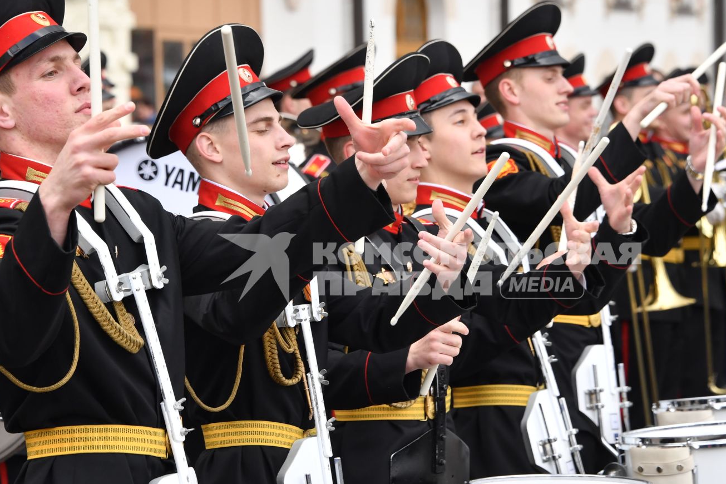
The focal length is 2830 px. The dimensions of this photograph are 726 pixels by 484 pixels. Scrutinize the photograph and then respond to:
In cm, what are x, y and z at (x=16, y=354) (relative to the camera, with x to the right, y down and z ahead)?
(-60, 19, 490)

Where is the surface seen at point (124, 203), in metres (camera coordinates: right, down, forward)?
(-0.48, -0.08, 5.67)

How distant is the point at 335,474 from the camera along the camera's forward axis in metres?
6.56

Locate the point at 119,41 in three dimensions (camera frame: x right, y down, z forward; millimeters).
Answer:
(-1921, -1585, 22441)

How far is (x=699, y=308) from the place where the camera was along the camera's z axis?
593 inches

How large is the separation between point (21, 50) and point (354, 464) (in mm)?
2251

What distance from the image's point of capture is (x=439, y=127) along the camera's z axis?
28.5 ft

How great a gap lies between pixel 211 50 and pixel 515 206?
3076mm

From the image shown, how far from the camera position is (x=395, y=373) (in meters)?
7.11

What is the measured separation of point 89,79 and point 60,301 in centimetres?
68

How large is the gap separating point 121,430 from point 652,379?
8.13 meters

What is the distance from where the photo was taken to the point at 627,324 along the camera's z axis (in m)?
13.5

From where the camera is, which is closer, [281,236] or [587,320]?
[281,236]

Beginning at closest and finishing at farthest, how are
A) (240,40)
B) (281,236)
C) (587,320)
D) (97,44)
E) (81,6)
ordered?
(97,44), (281,236), (240,40), (587,320), (81,6)

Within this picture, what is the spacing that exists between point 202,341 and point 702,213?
3.39 m

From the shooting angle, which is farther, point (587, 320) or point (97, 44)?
point (587, 320)

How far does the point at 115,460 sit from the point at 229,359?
32.7 inches

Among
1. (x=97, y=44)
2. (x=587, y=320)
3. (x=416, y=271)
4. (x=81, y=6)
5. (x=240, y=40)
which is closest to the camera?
(x=97, y=44)

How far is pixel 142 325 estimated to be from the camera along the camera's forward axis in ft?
18.1

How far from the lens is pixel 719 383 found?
17.2 metres

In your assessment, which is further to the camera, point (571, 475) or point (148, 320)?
point (571, 475)

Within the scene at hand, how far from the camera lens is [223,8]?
27.4 metres

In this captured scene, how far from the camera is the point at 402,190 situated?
748cm
